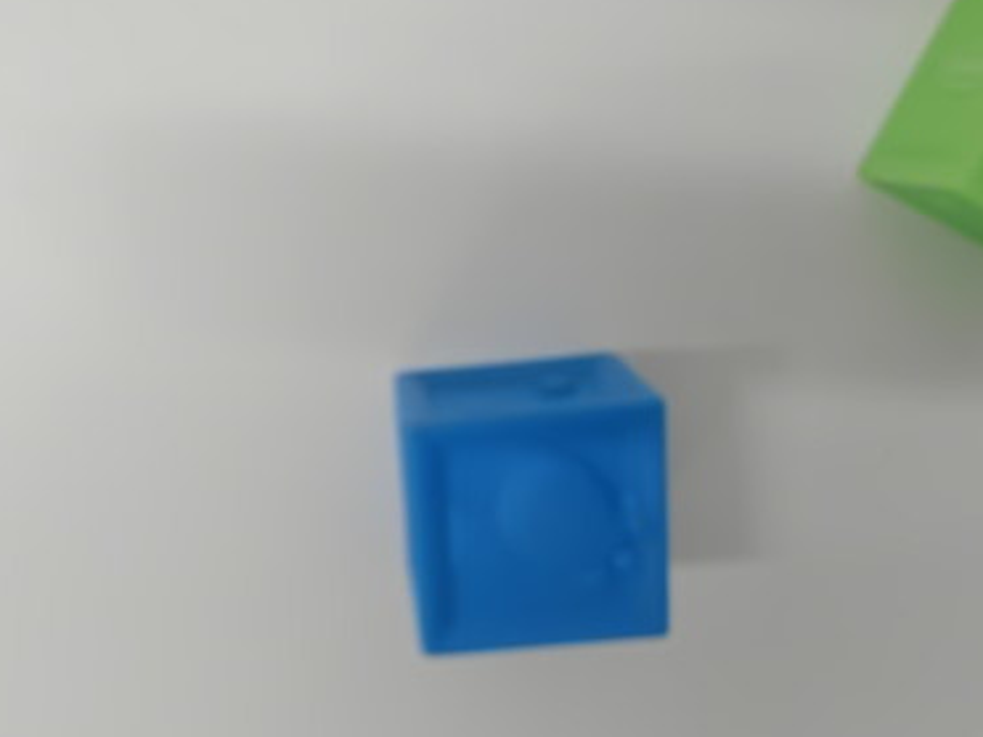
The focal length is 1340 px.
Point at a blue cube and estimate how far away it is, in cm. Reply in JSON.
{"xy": [533, 459], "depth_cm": 28.4}
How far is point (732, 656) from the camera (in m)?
0.348
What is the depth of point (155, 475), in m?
0.332
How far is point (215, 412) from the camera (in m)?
0.328
